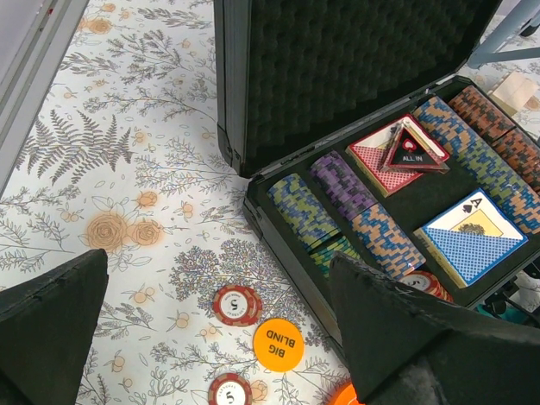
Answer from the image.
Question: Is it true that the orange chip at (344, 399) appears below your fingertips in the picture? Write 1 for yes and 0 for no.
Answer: 1.

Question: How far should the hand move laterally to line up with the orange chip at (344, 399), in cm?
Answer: Right by 11.3 cm.

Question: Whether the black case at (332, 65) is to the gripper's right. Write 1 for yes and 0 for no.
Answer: 1

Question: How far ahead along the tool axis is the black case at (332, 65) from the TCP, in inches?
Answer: 9.7 in.

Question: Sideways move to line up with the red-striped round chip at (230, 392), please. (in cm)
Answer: Right by 1.1 cm.

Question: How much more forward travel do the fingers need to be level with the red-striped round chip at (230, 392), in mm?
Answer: 8 mm.

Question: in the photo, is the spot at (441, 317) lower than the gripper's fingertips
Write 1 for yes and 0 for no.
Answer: 1.

